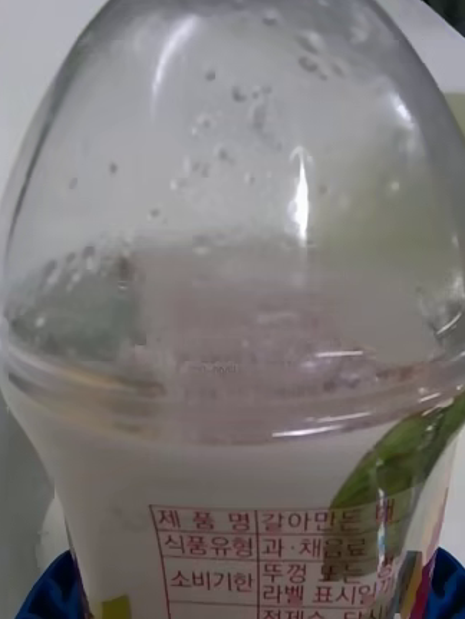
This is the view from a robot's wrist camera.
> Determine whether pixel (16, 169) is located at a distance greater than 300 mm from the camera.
yes
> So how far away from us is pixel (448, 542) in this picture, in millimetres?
467 mm
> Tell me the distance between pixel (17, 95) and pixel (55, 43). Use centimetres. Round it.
10 cm
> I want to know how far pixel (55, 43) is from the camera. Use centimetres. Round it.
71 cm
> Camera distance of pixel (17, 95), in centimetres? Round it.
66 cm
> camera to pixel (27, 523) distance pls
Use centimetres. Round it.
41 cm
